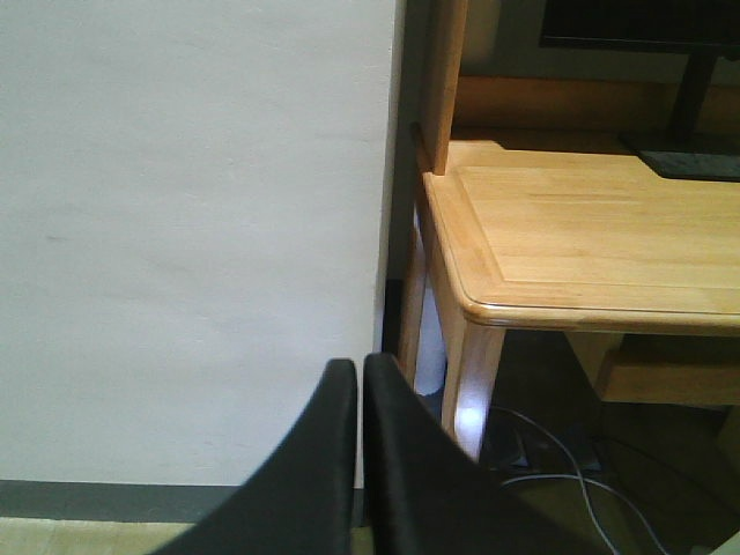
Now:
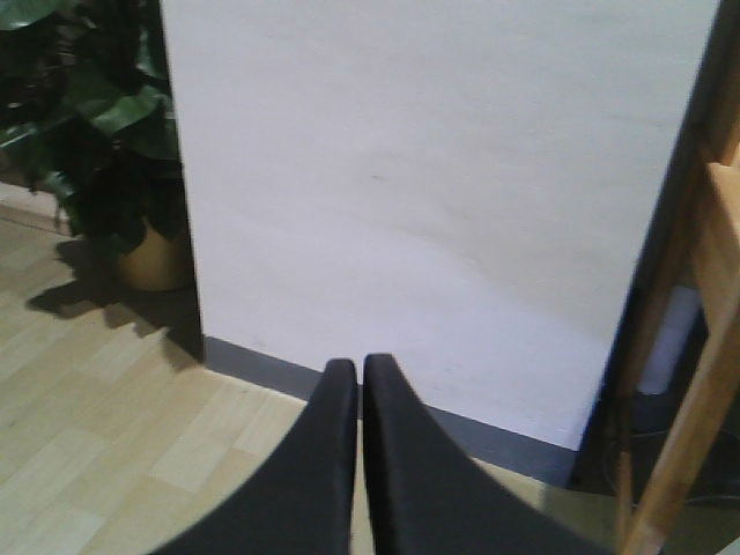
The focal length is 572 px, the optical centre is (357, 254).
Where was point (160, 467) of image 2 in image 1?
out of view
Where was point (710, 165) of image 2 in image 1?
[425, 176]
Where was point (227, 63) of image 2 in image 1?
out of view
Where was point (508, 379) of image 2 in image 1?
[277, 435]
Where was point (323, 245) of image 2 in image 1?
[3, 334]
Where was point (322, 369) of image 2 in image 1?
[52, 478]
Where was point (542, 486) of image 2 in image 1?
hidden
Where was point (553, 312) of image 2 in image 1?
[306, 355]
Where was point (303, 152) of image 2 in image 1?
out of view
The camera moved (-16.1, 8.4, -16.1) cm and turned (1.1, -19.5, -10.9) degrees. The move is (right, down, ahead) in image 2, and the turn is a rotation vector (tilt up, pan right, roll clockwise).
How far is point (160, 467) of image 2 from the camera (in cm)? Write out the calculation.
Same point in image 1: out of view, so can't triangulate
Depth by eye ≈ 123.5 cm
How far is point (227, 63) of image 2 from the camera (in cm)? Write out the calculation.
Same point in image 1: out of view, so can't triangulate
Depth by eye ≈ 106.6 cm
